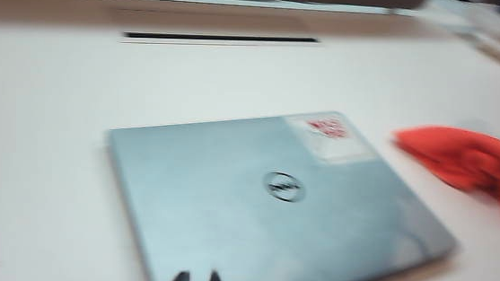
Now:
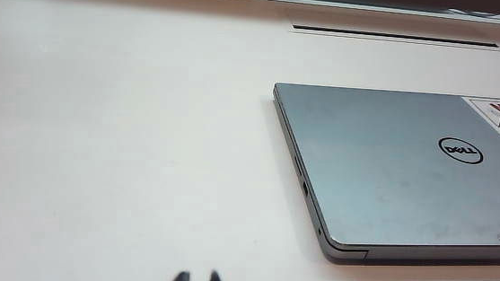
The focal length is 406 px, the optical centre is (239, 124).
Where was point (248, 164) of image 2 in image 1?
[83, 247]
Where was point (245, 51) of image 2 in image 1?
[70, 79]
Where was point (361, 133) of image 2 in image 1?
[196, 184]
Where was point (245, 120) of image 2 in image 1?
[76, 184]
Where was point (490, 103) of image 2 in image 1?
[306, 121]
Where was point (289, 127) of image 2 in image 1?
[124, 191]
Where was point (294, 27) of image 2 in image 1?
[124, 35]
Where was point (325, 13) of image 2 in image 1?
[157, 12]
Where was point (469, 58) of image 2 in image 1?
[290, 59]
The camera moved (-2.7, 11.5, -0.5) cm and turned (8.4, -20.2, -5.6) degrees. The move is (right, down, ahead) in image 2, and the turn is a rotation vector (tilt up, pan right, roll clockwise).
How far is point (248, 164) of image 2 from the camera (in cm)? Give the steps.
Match in image 1: (83, 247)
Lens distortion: small
Corrected for the turn = (83, 247) rotated by (-8.4, 20.2, 5.6) degrees = (216, 295)
Disparity in y = 295 − 164 = 131 px
Pixels from centre = 295 − 124 = 171 px
Depth = (focal length × move down − pixels from centre × move ahead) ÷ disparity = (406 × 11.5 − 171 × (-0.5)) ÷ 131 = (4669 − (-85.5)) ÷ 131 = 4754.5 ÷ 131 = 36.3 cm
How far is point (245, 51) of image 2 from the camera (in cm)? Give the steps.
Match in image 1: (70, 79)
Lens distortion: small
Corrected for the turn = (70, 79) rotated by (-8.4, 20.2, 5.6) degrees = (224, 132)
Disparity in y = 132 − 51 = 81 px
Pixels from centre = 132 − 124 = 8 px
Depth = (focal length × move down − pixels from centre × move ahead) ÷ disparity = (406 × 11.5 − 8 × (-0.5)) ÷ 81 = (4669 − (-4)) ÷ 81 = 4673 ÷ 81 = 57.7 cm
